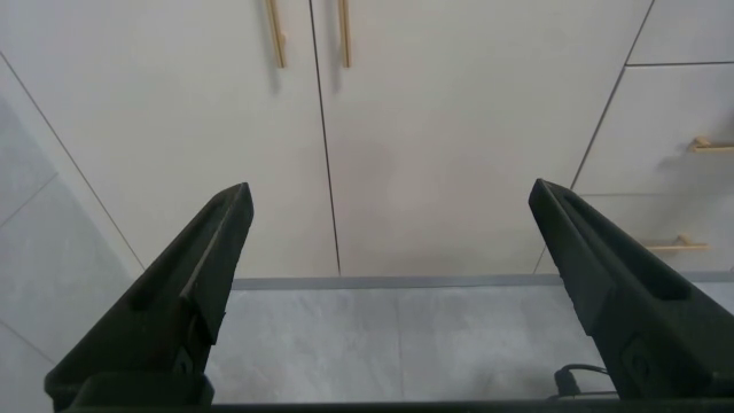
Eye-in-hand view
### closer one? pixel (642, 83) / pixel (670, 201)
pixel (642, 83)

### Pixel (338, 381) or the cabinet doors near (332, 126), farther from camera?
pixel (338, 381)

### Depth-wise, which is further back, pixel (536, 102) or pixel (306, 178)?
pixel (306, 178)

